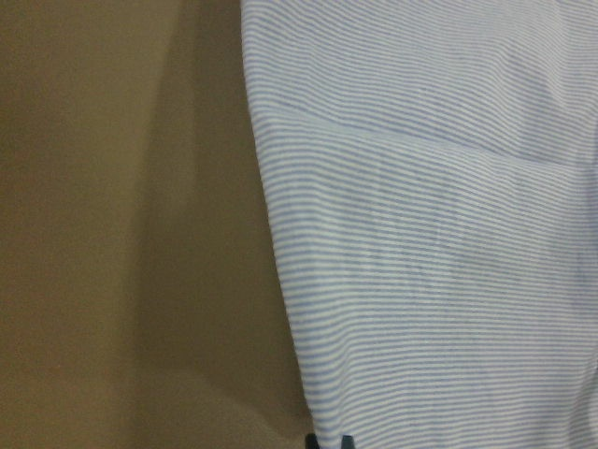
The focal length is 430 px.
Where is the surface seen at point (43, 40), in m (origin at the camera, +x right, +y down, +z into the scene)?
(-0.099, -0.072, 0.166)

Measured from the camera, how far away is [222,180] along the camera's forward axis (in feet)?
0.619

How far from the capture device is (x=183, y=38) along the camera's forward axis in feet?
0.605

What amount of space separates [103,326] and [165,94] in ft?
0.319

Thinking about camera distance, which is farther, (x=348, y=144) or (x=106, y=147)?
(x=348, y=144)

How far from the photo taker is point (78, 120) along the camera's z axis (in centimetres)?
16.9

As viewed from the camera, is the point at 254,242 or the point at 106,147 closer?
the point at 106,147

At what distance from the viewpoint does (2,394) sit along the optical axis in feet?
0.511

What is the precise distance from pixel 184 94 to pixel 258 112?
0.105ft

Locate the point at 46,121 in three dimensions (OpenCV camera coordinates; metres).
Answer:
(-0.096, -0.040, 0.165)

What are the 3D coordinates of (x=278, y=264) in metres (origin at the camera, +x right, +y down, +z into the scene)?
(-0.008, 0.015, 0.178)

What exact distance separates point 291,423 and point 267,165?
116mm

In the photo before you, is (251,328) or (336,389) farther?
(251,328)

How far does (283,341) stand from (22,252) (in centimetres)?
11.0

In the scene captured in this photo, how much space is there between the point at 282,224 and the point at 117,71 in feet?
0.298

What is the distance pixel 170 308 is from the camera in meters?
0.179

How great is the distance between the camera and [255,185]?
19.5 cm

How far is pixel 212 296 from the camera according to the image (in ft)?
0.609

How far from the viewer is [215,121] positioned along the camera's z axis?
18.8cm

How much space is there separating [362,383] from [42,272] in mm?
139

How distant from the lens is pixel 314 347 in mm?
170
